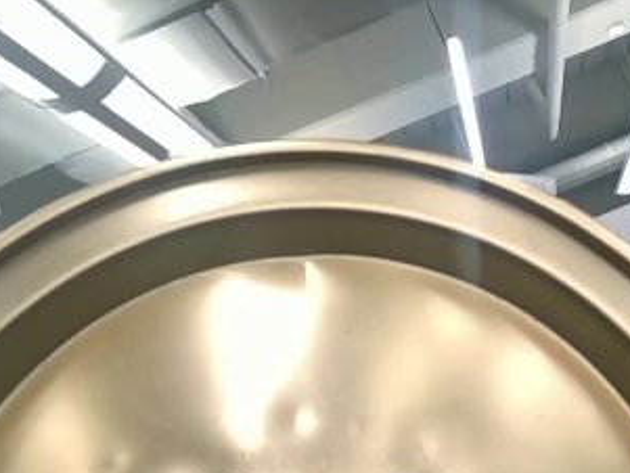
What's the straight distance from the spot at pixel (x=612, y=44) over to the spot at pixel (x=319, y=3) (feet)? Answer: 6.7 feet
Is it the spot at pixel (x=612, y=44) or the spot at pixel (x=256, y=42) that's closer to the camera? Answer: the spot at pixel (x=256, y=42)
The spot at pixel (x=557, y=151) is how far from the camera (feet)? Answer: 13.1 feet
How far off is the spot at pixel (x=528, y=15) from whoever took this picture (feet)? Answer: 9.8 feet
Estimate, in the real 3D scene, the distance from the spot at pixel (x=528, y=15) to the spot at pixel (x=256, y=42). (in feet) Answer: 3.4 feet
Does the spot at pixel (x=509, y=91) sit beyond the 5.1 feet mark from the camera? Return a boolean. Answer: true
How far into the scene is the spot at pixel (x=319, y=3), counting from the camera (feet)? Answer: 8.3 feet
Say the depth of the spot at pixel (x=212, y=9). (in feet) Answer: 8.0 feet
